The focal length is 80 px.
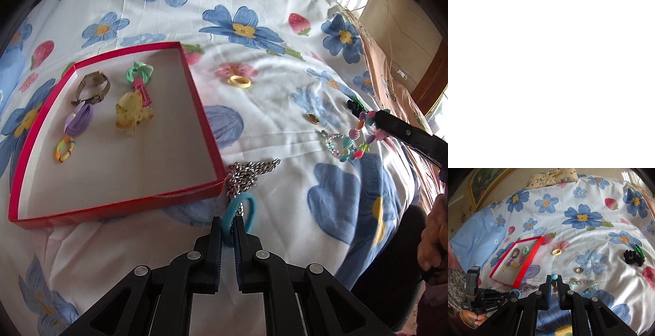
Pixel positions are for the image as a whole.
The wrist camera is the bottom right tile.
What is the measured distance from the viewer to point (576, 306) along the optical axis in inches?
2.10

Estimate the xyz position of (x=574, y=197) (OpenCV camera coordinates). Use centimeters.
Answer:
(16.0, -44.1, 45.5)

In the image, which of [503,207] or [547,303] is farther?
[503,207]

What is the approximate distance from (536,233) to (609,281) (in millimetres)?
519

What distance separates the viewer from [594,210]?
0.455 metres

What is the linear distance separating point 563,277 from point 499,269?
34.6 centimetres

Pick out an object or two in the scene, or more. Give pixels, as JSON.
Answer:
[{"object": "pastel crystal bracelet", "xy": [585, 284]}, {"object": "cream ring", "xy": [557, 251]}, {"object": "green clip", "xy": [639, 251]}, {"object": "colourful bead bracelet", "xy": [554, 276]}, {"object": "gold ring", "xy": [580, 270]}, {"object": "black scrunchie", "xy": [631, 258]}]

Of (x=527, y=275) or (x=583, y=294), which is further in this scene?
(x=527, y=275)

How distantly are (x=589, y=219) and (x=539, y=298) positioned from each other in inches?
20.94

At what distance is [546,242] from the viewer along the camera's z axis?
425 millimetres

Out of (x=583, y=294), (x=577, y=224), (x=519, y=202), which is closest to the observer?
(x=583, y=294)

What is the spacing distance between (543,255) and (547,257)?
0.98 inches

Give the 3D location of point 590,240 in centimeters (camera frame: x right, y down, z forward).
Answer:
(15.6, -6.8, 30.5)

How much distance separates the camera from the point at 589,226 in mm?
394

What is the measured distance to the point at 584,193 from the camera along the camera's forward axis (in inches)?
16.27

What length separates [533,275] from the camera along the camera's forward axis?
268 millimetres

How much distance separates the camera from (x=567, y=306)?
0.062 metres

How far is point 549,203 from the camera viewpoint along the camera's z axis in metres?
0.511
